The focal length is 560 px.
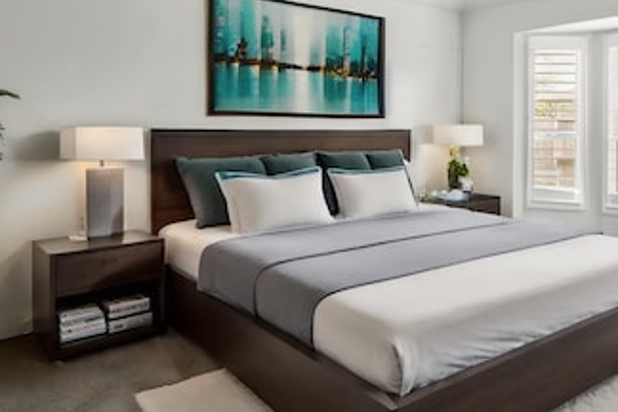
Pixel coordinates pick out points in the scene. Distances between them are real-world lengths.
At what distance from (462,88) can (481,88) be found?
0.27 m

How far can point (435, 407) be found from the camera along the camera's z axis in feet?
6.62

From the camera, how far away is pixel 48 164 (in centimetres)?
396

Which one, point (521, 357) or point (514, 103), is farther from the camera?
point (514, 103)

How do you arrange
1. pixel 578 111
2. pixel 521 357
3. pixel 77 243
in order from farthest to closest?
pixel 578 111
pixel 77 243
pixel 521 357

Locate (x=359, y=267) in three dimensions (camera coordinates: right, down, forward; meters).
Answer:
(0.25, 0.28, 2.68)

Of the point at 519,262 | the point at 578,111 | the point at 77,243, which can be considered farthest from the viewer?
the point at 578,111

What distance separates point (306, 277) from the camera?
260cm

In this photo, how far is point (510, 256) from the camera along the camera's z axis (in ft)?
9.42

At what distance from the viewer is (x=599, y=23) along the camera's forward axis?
4.73 m

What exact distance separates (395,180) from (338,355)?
7.54 feet

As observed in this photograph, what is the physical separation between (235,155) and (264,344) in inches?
84.5

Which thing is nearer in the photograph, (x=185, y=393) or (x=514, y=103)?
(x=185, y=393)

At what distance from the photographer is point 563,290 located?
8.08ft

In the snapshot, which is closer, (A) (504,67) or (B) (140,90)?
(B) (140,90)

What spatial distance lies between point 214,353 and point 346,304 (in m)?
1.33

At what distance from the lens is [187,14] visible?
4274mm

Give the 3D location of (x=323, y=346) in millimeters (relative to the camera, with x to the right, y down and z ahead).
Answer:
(76, 550, 2334)

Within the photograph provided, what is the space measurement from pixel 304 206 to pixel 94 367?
1476mm

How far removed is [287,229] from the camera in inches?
147

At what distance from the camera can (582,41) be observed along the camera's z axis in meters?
5.16

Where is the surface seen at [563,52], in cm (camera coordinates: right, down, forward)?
(260, -156, 524)

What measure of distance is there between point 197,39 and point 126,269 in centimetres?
178
